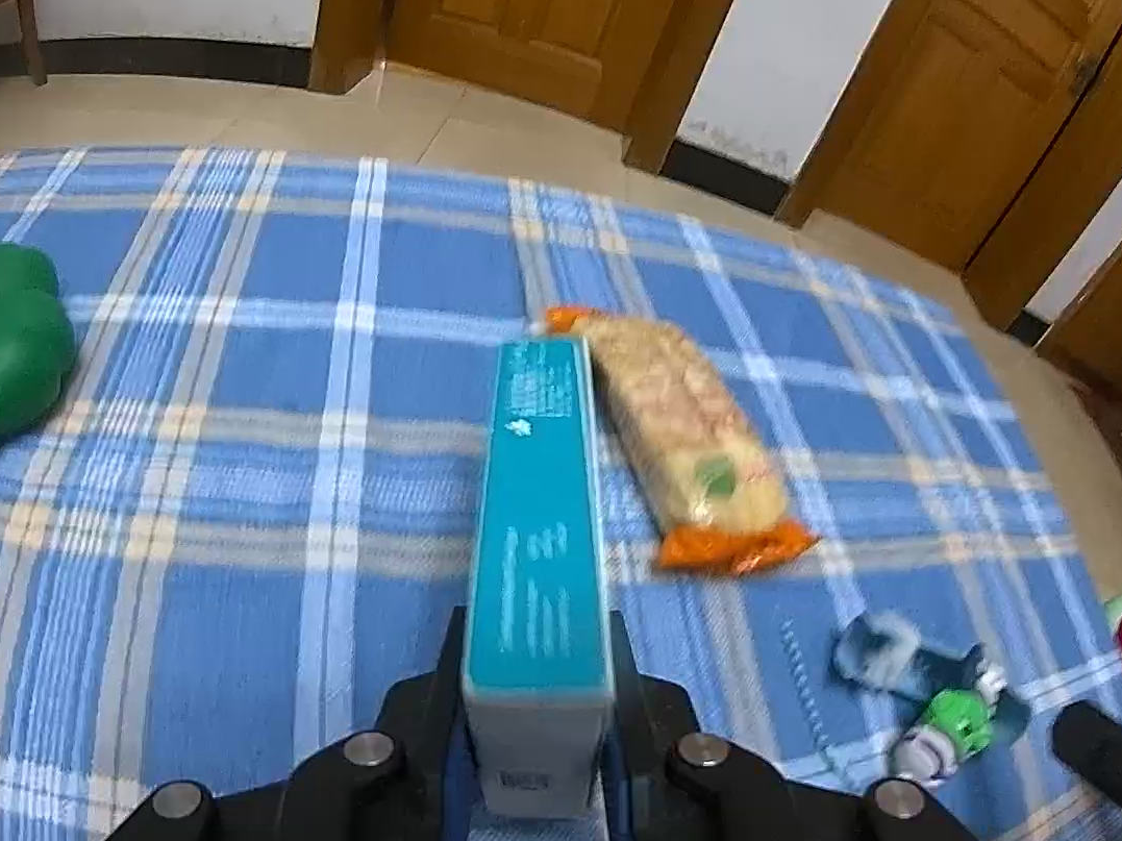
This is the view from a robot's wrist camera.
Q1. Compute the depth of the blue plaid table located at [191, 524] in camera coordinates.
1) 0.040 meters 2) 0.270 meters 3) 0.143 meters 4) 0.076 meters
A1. 3) 0.143 meters

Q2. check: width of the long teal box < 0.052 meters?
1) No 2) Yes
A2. 2) Yes

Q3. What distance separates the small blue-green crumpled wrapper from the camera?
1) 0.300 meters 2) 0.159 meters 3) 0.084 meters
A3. 2) 0.159 meters

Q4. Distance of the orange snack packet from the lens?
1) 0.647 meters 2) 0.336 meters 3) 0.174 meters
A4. 3) 0.174 meters

